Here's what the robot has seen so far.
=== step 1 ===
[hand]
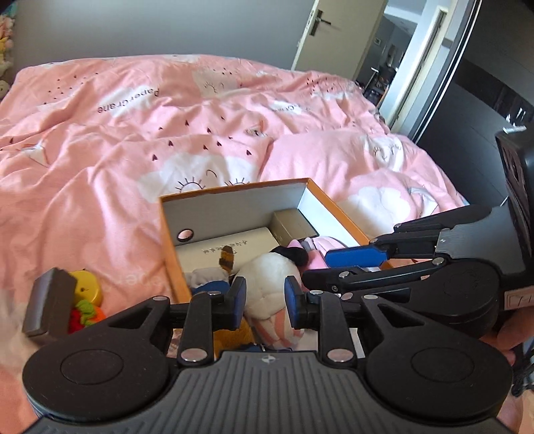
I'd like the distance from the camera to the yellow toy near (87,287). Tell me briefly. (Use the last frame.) I'd estimate 22.2 centimeters.
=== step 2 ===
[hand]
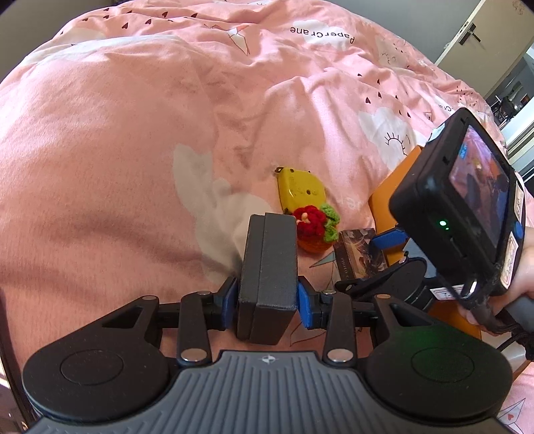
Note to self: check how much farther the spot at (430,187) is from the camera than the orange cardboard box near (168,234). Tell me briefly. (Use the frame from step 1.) It's 27.4 centimeters farther away.
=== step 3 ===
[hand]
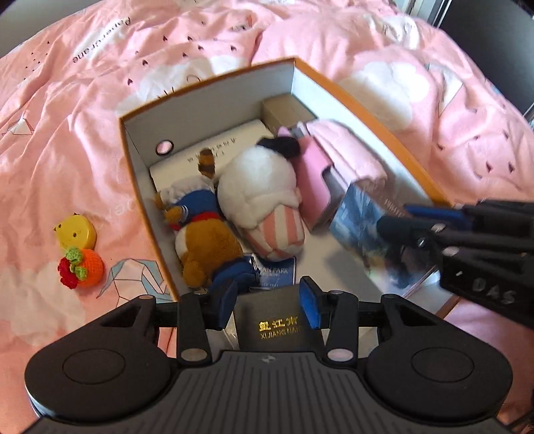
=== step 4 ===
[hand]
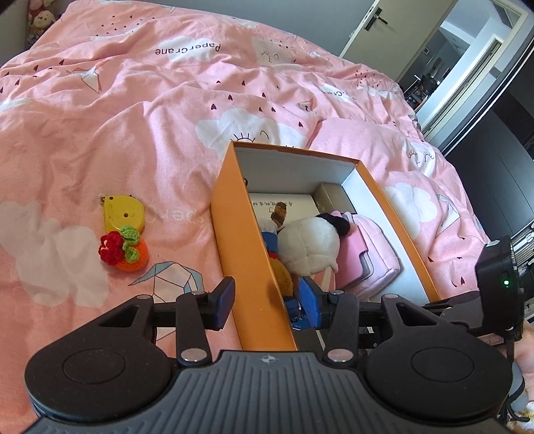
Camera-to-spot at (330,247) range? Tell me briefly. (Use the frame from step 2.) 25.2 centimeters, roughly.
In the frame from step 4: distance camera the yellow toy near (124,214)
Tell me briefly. 24.3 centimeters, roughly.
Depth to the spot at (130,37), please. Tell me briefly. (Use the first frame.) It's roughly 111.5 centimeters from the lens.
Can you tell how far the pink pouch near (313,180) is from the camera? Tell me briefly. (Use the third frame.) Maybe 22.7 centimeters.
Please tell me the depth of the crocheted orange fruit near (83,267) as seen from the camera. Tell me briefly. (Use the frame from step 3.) Roughly 19.1 centimeters.
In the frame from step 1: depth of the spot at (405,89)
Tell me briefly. Estimated at 218.1 centimeters.
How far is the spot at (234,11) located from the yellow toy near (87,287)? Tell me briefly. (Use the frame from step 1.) approx 181.4 centimeters
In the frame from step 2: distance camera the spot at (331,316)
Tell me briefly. Estimated at 8.0 centimeters.
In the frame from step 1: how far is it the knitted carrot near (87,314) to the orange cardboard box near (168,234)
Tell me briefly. Straight line: 12.3 centimeters.
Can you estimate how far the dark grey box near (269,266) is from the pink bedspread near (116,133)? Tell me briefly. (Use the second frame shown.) Around 11.3 centimeters, point to point.
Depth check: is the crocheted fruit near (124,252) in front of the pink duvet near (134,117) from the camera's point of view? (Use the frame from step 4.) Yes
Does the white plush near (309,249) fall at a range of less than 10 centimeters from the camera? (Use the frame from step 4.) No
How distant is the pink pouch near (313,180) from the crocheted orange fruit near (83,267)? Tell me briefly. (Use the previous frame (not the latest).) roughly 24.0 centimeters
